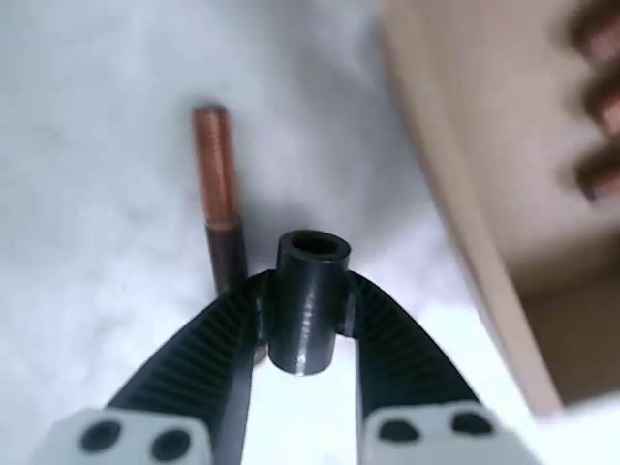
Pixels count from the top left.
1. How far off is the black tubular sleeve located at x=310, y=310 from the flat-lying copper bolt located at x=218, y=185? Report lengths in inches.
1.6 inches.
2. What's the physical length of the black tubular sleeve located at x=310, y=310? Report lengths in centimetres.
4.0 centimetres.
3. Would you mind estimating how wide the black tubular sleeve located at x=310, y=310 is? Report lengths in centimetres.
1.9 centimetres.
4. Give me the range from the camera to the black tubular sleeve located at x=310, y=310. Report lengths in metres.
0.113 metres.
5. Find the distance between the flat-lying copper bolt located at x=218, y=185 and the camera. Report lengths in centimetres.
11.2 centimetres.
